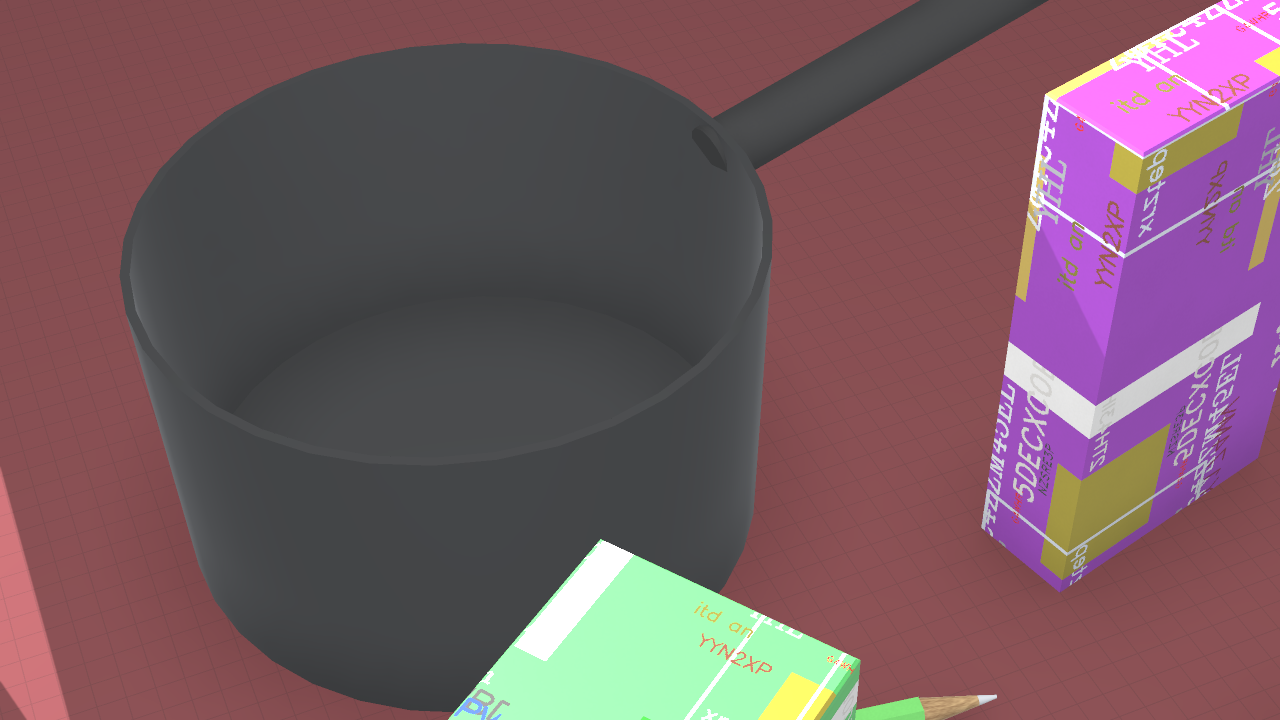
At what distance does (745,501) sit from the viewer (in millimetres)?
673

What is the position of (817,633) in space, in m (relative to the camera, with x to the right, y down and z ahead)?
(0.057, 0.088, 0.666)

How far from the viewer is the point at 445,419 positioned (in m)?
0.733

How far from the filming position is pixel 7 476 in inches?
28.42

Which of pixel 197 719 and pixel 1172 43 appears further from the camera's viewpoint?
pixel 197 719

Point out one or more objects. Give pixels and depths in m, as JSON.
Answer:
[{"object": "pot", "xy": [471, 329], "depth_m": 0.767}]

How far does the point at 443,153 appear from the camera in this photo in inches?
28.94

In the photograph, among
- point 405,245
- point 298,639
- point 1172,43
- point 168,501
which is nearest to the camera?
point 1172,43

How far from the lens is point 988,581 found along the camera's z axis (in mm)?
680

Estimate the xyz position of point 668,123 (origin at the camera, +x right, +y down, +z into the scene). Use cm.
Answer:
(1.0, -7.9, 69.2)

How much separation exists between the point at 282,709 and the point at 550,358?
174mm

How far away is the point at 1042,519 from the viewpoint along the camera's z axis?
0.665 meters

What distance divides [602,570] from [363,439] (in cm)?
27.7

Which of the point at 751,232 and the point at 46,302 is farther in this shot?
the point at 46,302

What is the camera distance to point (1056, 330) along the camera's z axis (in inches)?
24.23

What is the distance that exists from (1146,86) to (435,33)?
41.8 cm

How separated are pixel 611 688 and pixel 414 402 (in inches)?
12.33

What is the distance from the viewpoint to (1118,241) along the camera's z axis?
57.5 centimetres
